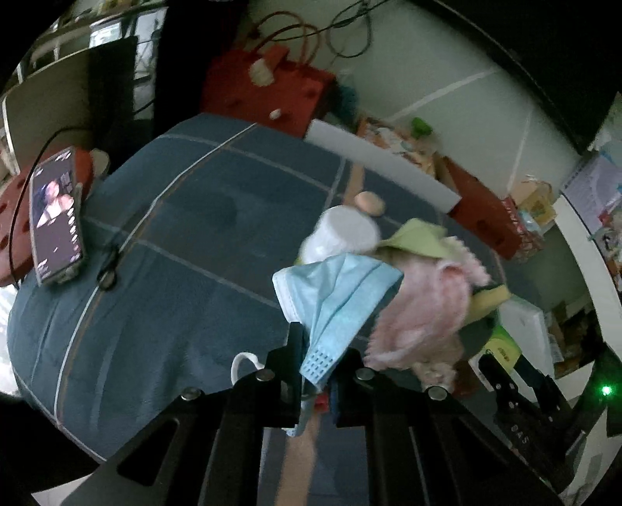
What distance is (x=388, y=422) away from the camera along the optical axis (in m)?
0.05

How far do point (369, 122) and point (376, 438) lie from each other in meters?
0.70

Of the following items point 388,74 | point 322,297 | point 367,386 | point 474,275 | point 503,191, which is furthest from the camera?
point 503,191

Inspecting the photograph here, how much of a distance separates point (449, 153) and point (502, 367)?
803 millimetres

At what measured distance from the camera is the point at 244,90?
0.43 m

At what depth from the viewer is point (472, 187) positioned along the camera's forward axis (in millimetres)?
606

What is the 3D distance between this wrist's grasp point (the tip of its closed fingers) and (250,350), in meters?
0.10

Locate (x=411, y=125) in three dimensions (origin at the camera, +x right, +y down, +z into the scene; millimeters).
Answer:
(346, -484, 656)

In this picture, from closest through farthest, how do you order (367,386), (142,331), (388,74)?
(367,386) → (142,331) → (388,74)

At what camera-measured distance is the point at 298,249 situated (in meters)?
0.29

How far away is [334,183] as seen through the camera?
1.276 ft

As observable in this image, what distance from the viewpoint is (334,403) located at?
2.77 inches

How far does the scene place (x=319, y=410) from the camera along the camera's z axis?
192 mm

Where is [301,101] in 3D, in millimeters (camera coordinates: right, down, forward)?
(-18, -364, 431)

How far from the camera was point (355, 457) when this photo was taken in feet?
0.56

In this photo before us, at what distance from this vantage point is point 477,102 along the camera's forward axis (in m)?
0.50

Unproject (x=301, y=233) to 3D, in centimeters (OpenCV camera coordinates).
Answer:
(-0.9, -4.3, 30.0)

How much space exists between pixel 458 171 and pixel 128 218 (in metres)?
0.87

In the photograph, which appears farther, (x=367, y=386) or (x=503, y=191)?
(x=503, y=191)

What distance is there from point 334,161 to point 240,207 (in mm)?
240

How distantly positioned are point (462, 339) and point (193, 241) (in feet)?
1.26

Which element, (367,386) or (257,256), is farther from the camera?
(257,256)

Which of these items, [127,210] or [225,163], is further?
[225,163]

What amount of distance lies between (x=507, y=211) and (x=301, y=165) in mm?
858

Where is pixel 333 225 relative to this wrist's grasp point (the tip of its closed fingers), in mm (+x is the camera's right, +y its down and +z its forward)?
(19, -69, 56)

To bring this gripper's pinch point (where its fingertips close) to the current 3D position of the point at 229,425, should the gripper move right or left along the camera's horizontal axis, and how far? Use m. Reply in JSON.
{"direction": "left", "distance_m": 0.021}

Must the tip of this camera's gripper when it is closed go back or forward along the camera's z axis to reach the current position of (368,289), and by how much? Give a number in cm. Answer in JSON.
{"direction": "back", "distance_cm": 3.7}
